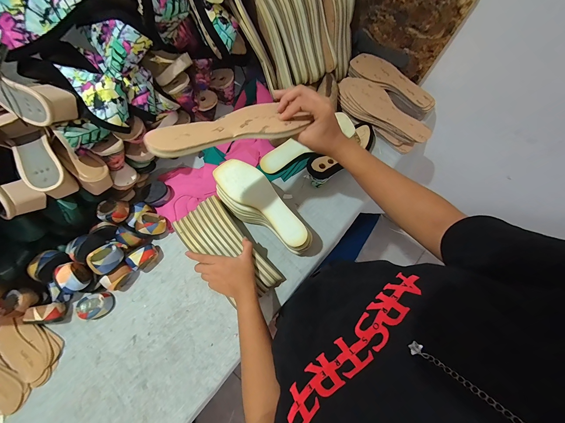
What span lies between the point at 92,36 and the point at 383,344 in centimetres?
64.0

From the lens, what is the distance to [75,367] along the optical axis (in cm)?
50.7

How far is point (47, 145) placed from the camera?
421 millimetres

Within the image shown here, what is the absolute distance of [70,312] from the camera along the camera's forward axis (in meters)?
0.539

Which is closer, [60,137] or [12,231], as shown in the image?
[60,137]

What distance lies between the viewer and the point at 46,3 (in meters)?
0.387

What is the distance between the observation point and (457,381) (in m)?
0.150

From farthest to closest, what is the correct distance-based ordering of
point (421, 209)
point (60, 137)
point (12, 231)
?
point (12, 231) → point (60, 137) → point (421, 209)

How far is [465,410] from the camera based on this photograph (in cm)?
14.0

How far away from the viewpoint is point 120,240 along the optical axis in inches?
21.71

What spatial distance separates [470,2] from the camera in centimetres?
47.2

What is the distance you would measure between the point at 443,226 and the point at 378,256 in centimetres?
98.6

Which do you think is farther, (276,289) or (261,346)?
(276,289)

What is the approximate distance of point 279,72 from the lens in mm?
624

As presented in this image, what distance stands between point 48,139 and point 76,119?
0.068m

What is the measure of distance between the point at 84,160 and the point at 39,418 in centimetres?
51.4

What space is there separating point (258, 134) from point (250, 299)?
287 millimetres

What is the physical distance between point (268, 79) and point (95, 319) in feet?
2.277

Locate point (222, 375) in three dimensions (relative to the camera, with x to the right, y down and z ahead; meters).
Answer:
(-0.122, 0.336, 0.498)

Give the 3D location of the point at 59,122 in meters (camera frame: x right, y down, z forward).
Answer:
(-0.372, -0.149, 0.405)

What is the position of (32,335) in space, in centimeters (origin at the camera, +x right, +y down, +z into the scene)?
(-53.1, 26.4, 51.8)

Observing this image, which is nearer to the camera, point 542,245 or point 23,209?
point 542,245

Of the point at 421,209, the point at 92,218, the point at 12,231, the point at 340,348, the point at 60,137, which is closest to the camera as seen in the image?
the point at 340,348
